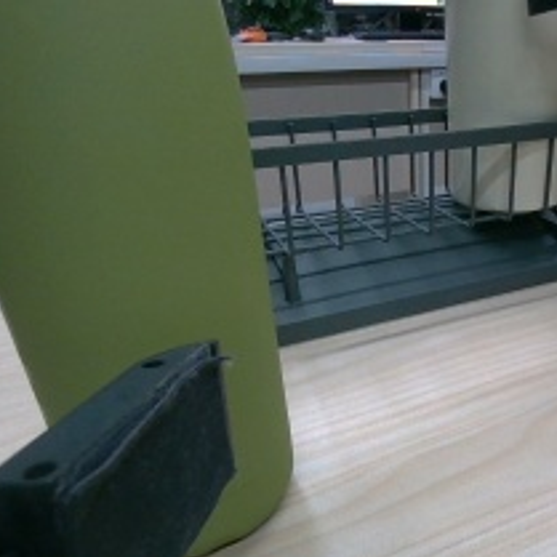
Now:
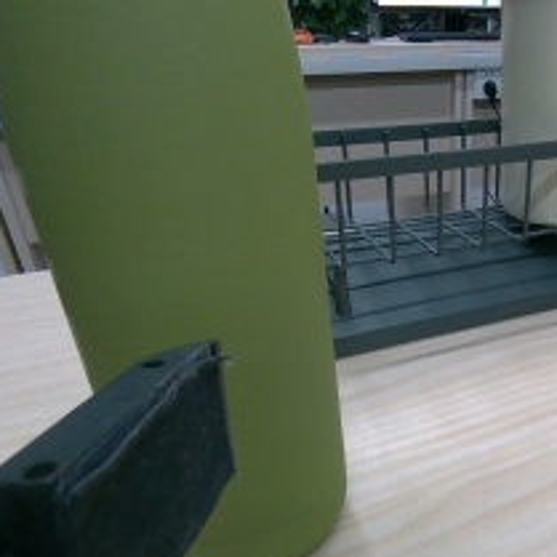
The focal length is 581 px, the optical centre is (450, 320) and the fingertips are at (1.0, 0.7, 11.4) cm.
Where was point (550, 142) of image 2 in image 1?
[493, 129]
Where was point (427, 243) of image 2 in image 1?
[376, 230]
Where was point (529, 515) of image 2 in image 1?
[473, 485]
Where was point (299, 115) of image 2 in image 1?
[234, 103]
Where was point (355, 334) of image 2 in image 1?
[303, 321]
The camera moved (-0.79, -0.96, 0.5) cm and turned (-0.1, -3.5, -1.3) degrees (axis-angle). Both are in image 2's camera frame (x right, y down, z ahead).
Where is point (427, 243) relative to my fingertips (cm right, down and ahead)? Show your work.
Same point in image 1: (376, 230)
Lens distortion: small
With the camera's turn undone = (376, 230) rotated by (0.1, 3.5, 1.3) degrees = (414, 228)
Parallax in y = 228 − 243 = -15 px
Pixels from centre = 228 − 320 = -92 px
Depth = (focal length × move down − pixels from centre × move ahead) ÷ parallax = (581 × (-0.96) − (-92) × 0.5) ÷ (-15) = (-557.76 − (-46)) ÷ (-15) = -511.76 ÷ (-15) = 34.1 cm
Right of the camera = (x − centre x) × depth ÷ focal length = (427 − 450) × 34.1 ÷ 581 = -1.3 cm
Down from the camera = (y − centre y) × depth ÷ focal length = (243 − 320) × 34.1 ÷ 581 = -4.5 cm
From the fingertips = (right, down, depth) − fingertips = (-1.3, -4.5, 34.1) − (1.0, 0.7, 11.4) = (-2.3, -5.2, 22.7) cm
Between the fingers? no
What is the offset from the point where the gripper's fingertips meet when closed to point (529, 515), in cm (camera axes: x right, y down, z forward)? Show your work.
Same point in image 1: (473, 485)
Lens distortion: small
With the camera's turn undone = (473, 485) rotated by (0.1, 3.5, 1.3) degrees = (505, 485)
Parallax in y = 485 − 515 = -30 px
Pixels from centre = 485 − 320 = 165 px
Depth = (focal length × move down − pixels from centre × move ahead) ÷ parallax = (581 × (-0.96) − 165 × 0.5) ÷ (-30) = (-557.76 − 82.5) ÷ (-30) = -640.26 ÷ (-30) = 21.3 cm
Right of the camera = (x − centre x) × depth ÷ focal length = (529 − 450) × 21.3 ÷ 581 = 2.9 cm
Down from the camera = (y − centre y) × depth ÷ focal length = (515 − 320) × 21.3 ÷ 581 = 7.1 cm
From the fingertips = (right, down, depth) − fingertips = (2.9, 7.1, 21.3) − (1.0, 0.7, 11.4) = (1.9, 6.4, 9.9) cm
Between the fingers? no
